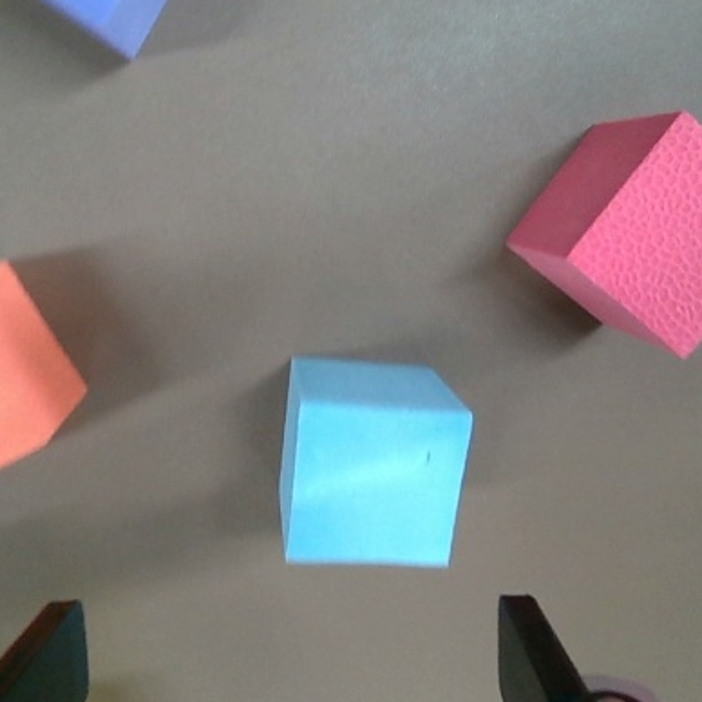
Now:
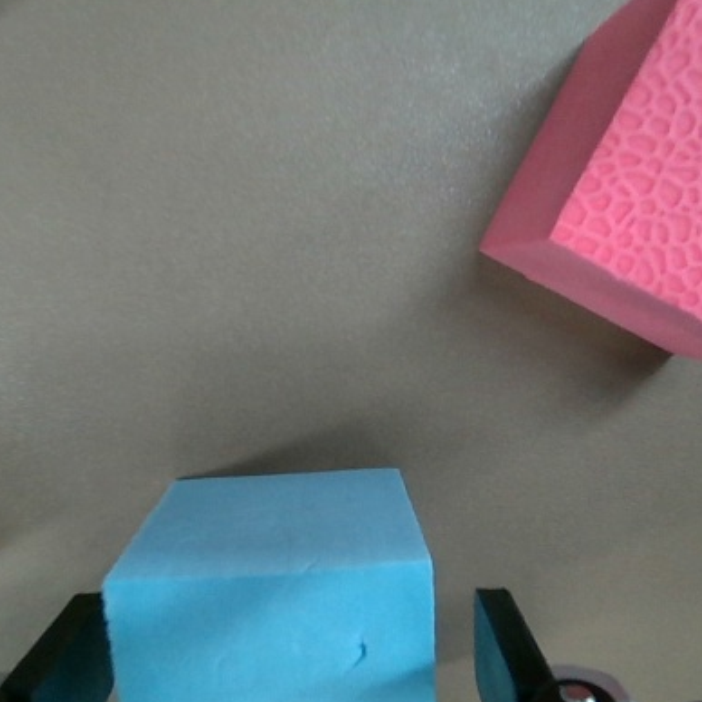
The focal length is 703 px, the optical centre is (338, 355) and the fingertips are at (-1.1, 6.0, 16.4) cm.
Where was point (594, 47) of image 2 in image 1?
[594, 139]
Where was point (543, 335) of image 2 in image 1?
[532, 301]
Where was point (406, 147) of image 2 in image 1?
[473, 170]
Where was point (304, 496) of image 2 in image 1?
[383, 376]
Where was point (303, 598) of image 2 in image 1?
[403, 426]
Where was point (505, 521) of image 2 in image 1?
[488, 409]
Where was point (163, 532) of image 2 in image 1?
[313, 383]
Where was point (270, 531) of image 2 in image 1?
[375, 390]
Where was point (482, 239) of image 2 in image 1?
[508, 237]
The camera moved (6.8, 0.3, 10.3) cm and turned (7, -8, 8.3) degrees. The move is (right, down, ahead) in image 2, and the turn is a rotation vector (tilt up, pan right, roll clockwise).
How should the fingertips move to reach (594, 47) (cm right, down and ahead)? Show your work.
Match in image 1: (594, 139)
Lens distortion: small
Corrected for the turn = (594, 139) rotated by (-7, 8, -8.3) degrees = (671, 178)
Parallax in y = 178 − 47 = 131 px
Pixels from centre = 178 − 355 = -177 px
Depth = (focal length × move down − pixels from centre × move ahead) / parallax = (703 × 0.3 − (-177) × 10.3) / 131 = (210.9 − (-1823.1)) / 131 = 2034 / 131 = 15.5 cm
Right of the camera = (x − centre x) × depth / focal length = (594 − 338) × 15.5 / 703 = 5.6 cm
Down from the camera = (y − centre y) × depth / focal length = (47 − 355) × 15.5 / 703 = -6.8 cm
From the fingertips = (right, down, depth) − fingertips = (5.6, -6.8, 15.5) − (-1.1, 6.0, 16.4) = (6.7, -12.8, -0.9) cm
Is that point where the fingertips would close? no
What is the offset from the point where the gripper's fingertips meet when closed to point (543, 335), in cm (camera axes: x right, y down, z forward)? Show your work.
Match in image 1: (532, 301)
Lens distortion: small
Corrected for the turn = (532, 301) rotated by (-7, 8, -8.3) degrees = (637, 350)
Parallax in x = 637 − 543 = 94 px
Pixels from centre = 637 − 338 = 299 px
Depth = (focal length × move right − pixels from centre × move ahead) / parallax = (703 × 6.8 − 299 × 10.3) / 94 = (4780.4 − 3079.7) / 94 = 1700.7 / 94 = 18.1 cm
Right of the camera = (x − centre x) × depth / focal length = (543 − 338) × 18.1 / 703 = 5.3 cm
Down from the camera = (y − centre y) × depth / focal length = (335 − 355) × 18.1 / 703 = -0.5 cm
From the fingertips = (right, down, depth) − fingertips = (5.3, -0.5, 18.1) − (-1.1, 6.0, 16.4) = (6.4, -6.5, 1.7) cm
Is that point where the fingertips would close? no
